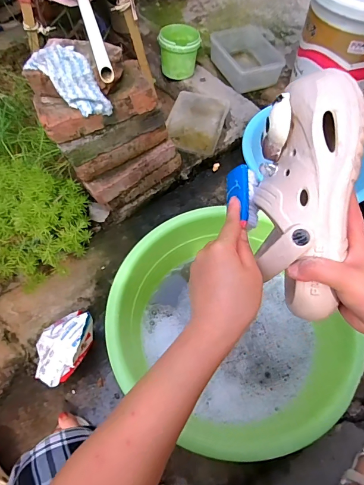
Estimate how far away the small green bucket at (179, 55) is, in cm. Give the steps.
Edges: (179, 23), (179, 80)
Actual size ≈ 18.6 cm
Size in pixels = 80 - 23 = 57 px
Focal length ≈ 340 px
Distance from the camera = focal length × actual size / size in pixels = 340 × 18.6 / 57 = 110.9 cm
